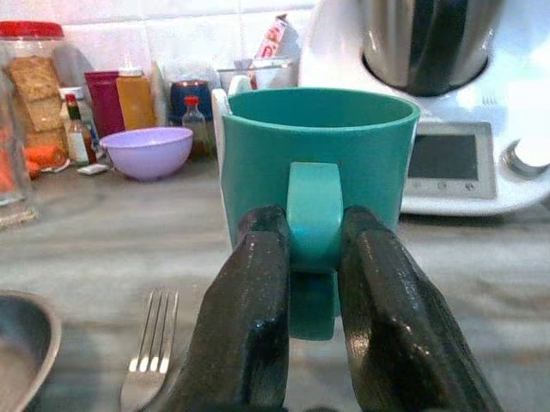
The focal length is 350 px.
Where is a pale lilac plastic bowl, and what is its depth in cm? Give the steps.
Position in the image: (146, 154)
Edge pixels: (111, 158), (190, 149)
Span in pixels = √((190 − 111)² + (158 − 149)²) = 80 px
True span ≈ 11.6 cm
Depth = focal length × true span ÷ span in pixels = 350 × 11.6 ÷ 80 = 50.8 cm
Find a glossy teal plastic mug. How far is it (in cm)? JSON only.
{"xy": [314, 152], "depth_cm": 10.8}
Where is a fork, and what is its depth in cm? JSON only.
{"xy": [148, 368], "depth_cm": 20.5}
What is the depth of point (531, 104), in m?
0.363
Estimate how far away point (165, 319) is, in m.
0.243
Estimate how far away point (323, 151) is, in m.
0.107
